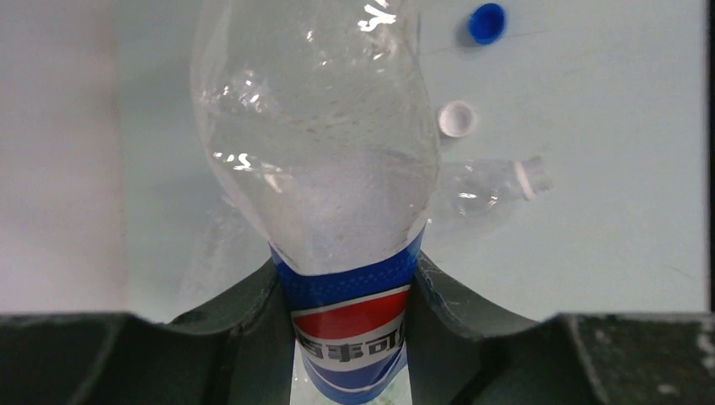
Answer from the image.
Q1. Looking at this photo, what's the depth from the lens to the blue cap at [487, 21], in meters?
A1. ~0.308 m

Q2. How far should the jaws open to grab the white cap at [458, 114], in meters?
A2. ~0.034 m

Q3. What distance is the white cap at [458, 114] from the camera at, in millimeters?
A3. ~327 mm

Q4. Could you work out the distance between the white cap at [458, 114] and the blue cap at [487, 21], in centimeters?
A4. ~8.0 cm

